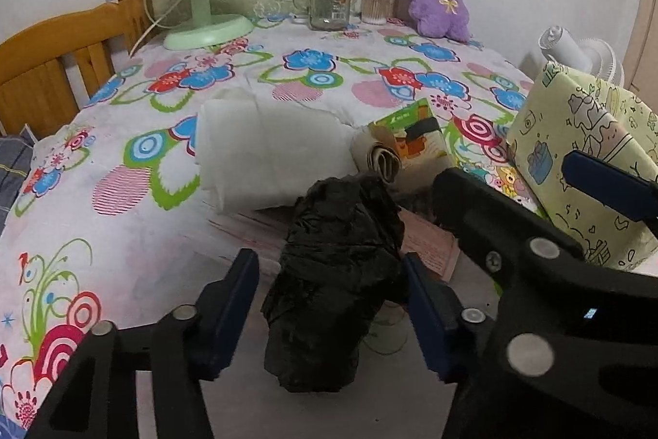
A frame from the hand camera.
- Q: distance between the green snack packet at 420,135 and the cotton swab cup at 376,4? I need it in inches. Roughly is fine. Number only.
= 18
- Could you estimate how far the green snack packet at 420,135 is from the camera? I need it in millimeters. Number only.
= 188
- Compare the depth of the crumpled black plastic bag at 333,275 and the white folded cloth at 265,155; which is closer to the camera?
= crumpled black plastic bag
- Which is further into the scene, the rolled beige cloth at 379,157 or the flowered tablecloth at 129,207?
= flowered tablecloth
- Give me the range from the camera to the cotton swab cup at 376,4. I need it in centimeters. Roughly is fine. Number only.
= 52
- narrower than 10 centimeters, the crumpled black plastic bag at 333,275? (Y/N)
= Y.
